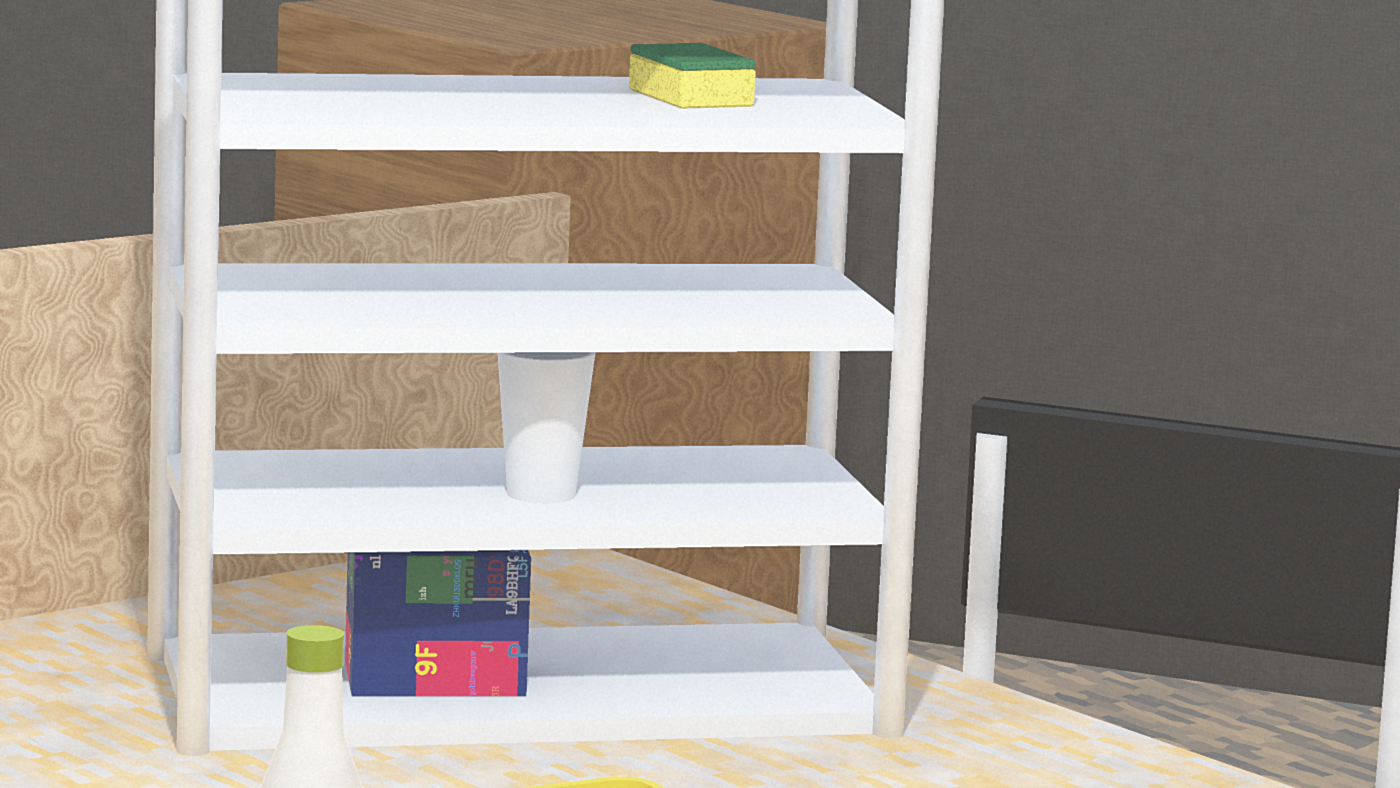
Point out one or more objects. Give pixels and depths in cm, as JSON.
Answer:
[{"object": "cup", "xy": [544, 422], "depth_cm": 277.8}]

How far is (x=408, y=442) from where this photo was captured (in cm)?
321.1

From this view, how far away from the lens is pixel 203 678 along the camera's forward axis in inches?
106.27

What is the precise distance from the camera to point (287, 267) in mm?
2869

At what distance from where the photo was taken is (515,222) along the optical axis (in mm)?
3238

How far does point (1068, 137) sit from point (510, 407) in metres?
3.095

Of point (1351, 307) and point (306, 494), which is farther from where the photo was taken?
point (1351, 307)

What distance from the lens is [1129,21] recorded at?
5.728 m

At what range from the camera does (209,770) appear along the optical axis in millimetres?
2680

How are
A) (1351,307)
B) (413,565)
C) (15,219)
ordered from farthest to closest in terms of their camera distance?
(15,219)
(1351,307)
(413,565)

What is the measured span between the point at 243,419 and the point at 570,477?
0.396m

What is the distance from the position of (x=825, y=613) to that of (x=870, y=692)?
0.168 metres

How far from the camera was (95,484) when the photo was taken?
9.931ft

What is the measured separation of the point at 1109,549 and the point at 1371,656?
0.814 ft

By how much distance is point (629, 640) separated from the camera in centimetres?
295.9

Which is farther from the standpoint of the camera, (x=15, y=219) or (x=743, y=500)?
(x=15, y=219)

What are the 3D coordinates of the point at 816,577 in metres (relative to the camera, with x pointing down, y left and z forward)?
(0.133, -0.084, 3.007)

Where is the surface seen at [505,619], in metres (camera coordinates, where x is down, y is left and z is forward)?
(0.152, 0.131, 2.800)
